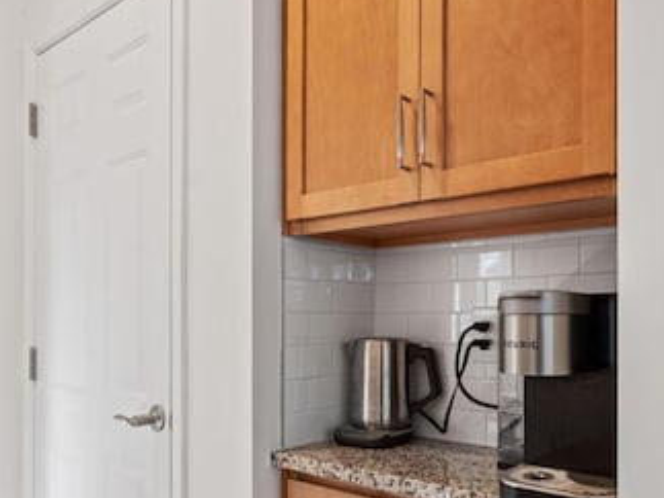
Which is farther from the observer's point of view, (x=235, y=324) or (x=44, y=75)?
(x=44, y=75)

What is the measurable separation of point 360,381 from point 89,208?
1068mm

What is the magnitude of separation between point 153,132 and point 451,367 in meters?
1.00

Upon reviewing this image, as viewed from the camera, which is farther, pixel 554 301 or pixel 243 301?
pixel 243 301

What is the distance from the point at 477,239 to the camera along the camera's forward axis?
5.19 ft

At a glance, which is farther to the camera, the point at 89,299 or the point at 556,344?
the point at 89,299

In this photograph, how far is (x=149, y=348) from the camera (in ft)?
5.98

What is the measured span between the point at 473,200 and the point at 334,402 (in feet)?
2.20

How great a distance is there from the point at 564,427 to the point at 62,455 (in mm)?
1699

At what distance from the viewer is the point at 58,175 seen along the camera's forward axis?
7.64ft

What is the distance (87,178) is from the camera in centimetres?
218

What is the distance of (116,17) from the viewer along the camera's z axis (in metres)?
2.06

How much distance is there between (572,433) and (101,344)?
1437 mm

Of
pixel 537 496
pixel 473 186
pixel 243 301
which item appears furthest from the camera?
pixel 243 301

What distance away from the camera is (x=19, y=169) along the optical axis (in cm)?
247

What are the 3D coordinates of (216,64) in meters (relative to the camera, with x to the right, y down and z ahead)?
(-0.26, -0.43, 1.66)

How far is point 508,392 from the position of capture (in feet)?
4.28

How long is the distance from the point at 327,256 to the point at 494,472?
2.25 feet

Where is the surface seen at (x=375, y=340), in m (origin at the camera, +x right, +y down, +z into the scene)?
(0.11, 0.22, 1.59)

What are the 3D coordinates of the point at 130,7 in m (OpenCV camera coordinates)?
(-0.55, -0.66, 2.00)

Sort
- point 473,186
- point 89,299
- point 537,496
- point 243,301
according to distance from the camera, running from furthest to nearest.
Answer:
point 89,299
point 243,301
point 473,186
point 537,496

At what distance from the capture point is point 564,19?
110 centimetres

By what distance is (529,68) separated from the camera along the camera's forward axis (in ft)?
3.77
